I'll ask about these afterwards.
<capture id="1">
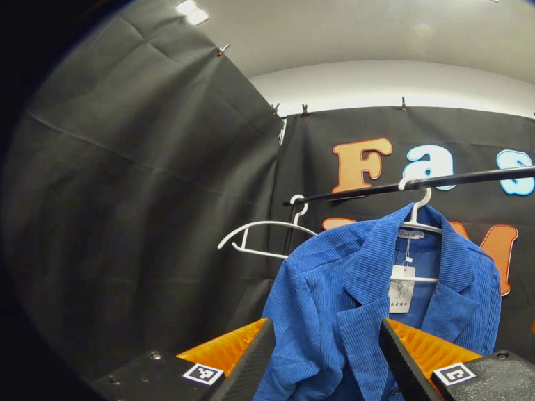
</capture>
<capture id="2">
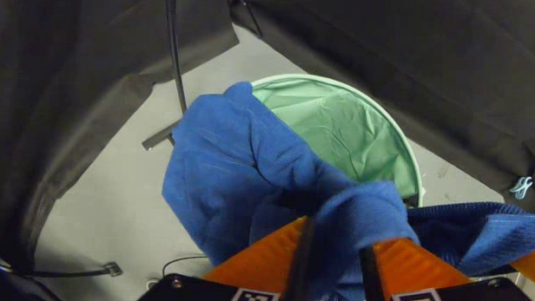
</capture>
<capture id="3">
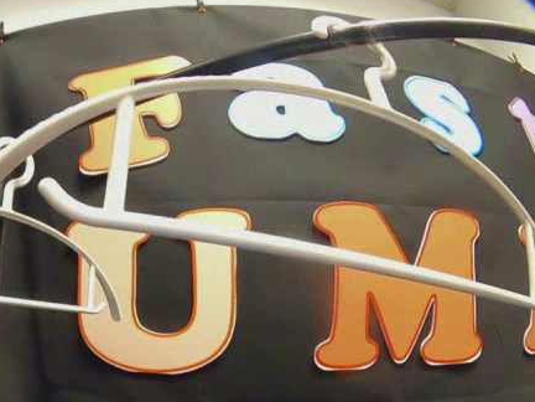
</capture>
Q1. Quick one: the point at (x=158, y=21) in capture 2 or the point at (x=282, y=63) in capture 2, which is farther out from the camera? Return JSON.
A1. {"estimate": "point at (x=282, y=63) in capture 2"}

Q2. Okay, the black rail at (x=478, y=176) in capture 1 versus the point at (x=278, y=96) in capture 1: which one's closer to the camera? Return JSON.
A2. {"estimate": "black rail at (x=478, y=176) in capture 1"}

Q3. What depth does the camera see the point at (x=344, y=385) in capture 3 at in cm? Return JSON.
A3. {"estimate_cm": 58.9}

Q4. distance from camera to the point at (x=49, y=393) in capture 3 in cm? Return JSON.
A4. {"estimate_cm": 53.8}

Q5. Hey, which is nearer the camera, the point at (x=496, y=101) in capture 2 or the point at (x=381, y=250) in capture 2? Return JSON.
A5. {"estimate": "point at (x=381, y=250) in capture 2"}

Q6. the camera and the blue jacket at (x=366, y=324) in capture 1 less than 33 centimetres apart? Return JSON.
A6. {"estimate": true}

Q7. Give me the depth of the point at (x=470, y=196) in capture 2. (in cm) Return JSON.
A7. {"estimate_cm": 87.1}

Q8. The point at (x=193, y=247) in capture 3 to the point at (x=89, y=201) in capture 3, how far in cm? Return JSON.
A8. {"estimate_cm": 21.3}

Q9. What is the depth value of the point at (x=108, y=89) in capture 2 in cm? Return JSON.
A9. {"estimate_cm": 65.2}

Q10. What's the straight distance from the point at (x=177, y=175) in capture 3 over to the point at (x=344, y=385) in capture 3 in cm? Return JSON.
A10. {"estimate_cm": 49.0}

